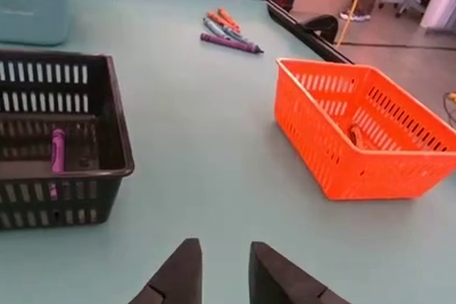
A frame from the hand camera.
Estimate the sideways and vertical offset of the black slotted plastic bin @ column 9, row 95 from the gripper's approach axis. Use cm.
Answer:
Left: 15.7 centimetres, up: 2.8 centimetres.
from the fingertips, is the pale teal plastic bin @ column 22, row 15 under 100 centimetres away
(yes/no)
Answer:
Yes.
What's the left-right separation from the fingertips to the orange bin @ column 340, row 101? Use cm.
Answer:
Right: 14.1 centimetres.
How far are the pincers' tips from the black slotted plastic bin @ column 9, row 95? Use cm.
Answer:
26.2 centimetres.
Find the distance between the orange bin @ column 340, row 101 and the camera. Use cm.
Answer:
38.4 centimetres.
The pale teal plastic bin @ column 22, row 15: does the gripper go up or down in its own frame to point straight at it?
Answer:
Up.
